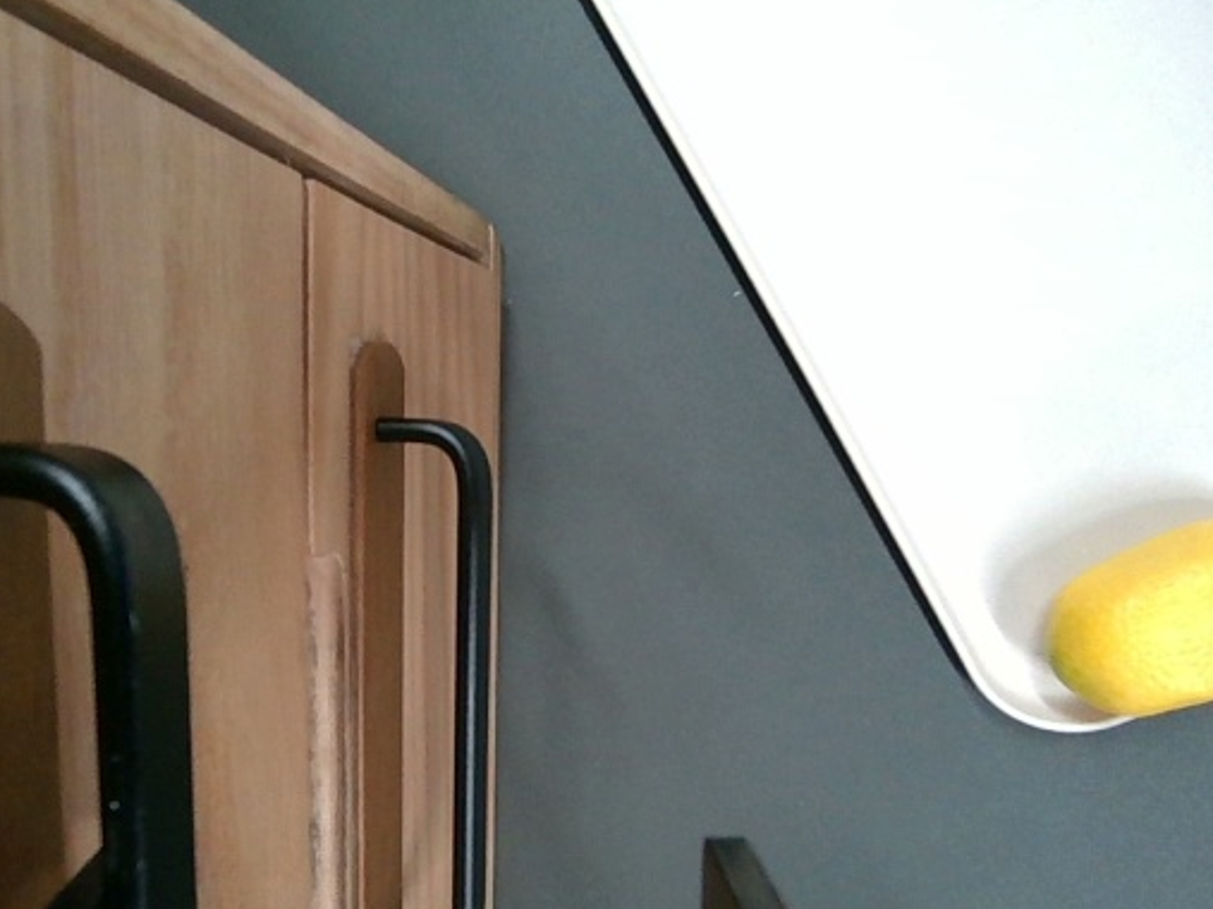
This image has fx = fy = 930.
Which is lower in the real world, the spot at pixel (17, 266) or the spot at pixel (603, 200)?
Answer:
The spot at pixel (603, 200).
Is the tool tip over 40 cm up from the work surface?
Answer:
Nope.
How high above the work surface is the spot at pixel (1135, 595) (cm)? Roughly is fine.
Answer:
4 cm.
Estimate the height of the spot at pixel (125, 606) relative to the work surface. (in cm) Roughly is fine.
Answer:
28 cm.
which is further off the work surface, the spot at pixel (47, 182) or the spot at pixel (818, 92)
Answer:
The spot at pixel (47, 182).
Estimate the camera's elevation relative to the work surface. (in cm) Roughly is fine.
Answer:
38 cm.
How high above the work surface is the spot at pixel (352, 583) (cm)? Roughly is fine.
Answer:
15 cm.
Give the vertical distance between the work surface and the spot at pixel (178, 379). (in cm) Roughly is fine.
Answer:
22 cm.
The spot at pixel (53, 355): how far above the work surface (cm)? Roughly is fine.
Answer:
26 cm.
